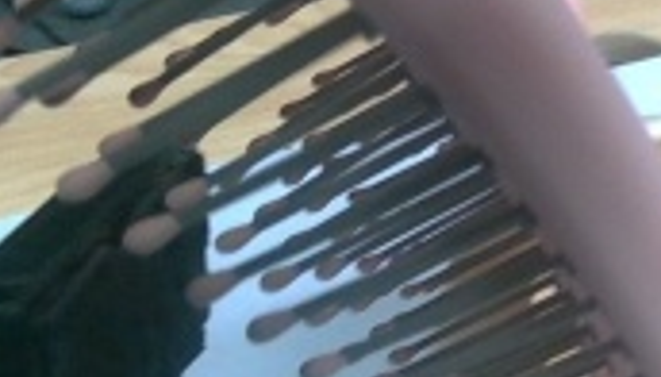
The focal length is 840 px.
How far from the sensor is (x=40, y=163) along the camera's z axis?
295mm

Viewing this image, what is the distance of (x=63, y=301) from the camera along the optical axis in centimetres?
6.8

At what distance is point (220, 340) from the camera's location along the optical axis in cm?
22.8

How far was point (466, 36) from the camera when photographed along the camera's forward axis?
39 millimetres

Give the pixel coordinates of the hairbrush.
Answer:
(455,86)

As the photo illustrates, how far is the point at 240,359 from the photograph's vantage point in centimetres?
22.3

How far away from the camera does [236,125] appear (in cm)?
30.5

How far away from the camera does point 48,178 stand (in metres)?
0.291

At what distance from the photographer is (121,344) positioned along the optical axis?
0.076 meters
